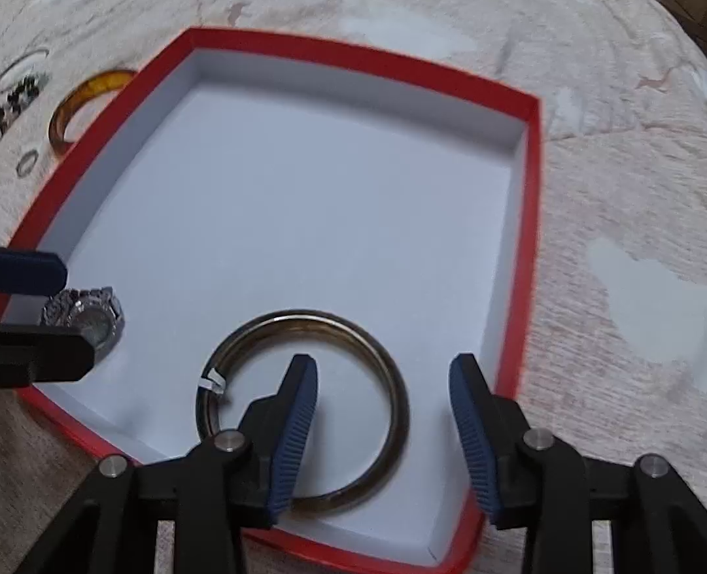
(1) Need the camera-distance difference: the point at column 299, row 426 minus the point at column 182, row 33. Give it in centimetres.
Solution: -8.2
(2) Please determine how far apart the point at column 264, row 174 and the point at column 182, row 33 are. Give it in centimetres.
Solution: 10.7
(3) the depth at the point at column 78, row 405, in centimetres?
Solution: 13.3
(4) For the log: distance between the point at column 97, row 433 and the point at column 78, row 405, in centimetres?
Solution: 2.8
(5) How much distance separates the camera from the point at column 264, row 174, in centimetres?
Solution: 18.5
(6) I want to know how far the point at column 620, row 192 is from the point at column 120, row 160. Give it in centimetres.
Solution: 27.8
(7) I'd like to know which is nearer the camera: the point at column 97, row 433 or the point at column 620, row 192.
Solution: point at column 97, row 433
